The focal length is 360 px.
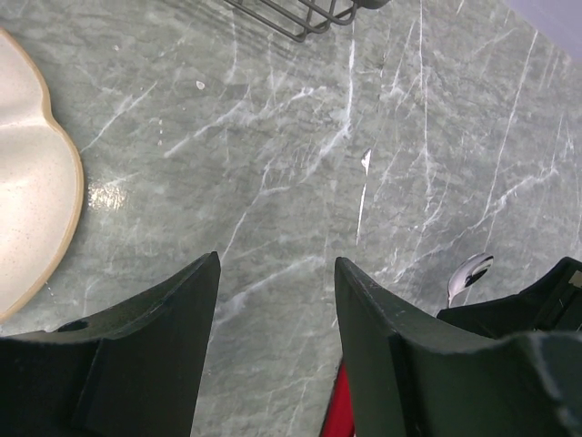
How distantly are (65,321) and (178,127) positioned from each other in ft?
0.531

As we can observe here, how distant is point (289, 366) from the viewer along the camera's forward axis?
0.318 meters

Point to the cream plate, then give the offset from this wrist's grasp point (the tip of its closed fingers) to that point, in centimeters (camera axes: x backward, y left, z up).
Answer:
(27,209), offset (-7.1, 15.8, 2.5)

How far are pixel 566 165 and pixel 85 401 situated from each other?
26.98 inches

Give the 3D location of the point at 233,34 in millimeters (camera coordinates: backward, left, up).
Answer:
(-303, 48, 160)

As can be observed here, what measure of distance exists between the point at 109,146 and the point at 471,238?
40.7cm

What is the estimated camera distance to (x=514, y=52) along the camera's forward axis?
0.494 meters

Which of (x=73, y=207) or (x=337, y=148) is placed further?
(x=337, y=148)

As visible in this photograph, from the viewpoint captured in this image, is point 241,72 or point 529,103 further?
point 529,103

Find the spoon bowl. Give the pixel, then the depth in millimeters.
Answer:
[468,269], 320 millimeters

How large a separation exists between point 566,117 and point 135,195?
25.16 inches

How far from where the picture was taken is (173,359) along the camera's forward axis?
3.72 inches

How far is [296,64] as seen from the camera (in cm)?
33.1

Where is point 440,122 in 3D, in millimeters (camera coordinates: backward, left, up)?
(-419, -178, 116)

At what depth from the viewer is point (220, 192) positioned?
0.294 m

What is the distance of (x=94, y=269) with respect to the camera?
250 millimetres

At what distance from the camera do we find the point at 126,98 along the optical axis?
26.3 centimetres

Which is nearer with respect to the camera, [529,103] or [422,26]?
[422,26]

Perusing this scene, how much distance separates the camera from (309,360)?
1.075 ft
